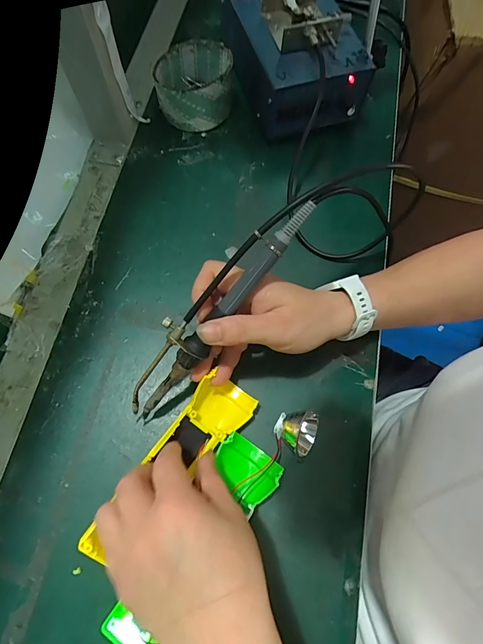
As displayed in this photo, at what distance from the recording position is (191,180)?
15.97 inches

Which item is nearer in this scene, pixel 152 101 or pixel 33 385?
pixel 33 385

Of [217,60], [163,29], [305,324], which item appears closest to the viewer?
[305,324]

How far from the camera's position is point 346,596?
28.0 cm

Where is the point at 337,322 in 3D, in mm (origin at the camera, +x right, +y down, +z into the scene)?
(74, 0, 282)

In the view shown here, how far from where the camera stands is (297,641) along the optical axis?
270 millimetres

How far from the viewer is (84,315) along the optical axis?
35.1cm

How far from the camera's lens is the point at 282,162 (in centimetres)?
41.0

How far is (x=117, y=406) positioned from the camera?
1.066 feet

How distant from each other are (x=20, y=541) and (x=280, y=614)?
208 millimetres

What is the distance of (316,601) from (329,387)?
0.540 feet

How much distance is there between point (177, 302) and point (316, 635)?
0.959 feet

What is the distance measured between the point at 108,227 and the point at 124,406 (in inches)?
7.44

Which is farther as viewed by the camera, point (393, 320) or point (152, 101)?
point (152, 101)

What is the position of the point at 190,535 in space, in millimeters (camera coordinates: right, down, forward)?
(-27, 114, 195)

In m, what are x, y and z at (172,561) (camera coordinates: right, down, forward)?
(-0.035, 0.123, 0.189)

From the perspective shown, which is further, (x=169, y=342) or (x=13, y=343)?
(x=13, y=343)

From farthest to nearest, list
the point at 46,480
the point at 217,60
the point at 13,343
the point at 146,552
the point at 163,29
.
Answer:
the point at 163,29 → the point at 217,60 → the point at 13,343 → the point at 46,480 → the point at 146,552

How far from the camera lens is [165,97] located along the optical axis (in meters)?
0.396

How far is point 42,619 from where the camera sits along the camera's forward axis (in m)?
0.270

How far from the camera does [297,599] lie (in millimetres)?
278

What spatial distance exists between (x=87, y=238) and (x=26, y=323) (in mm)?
104

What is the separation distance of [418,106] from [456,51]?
7.4 centimetres
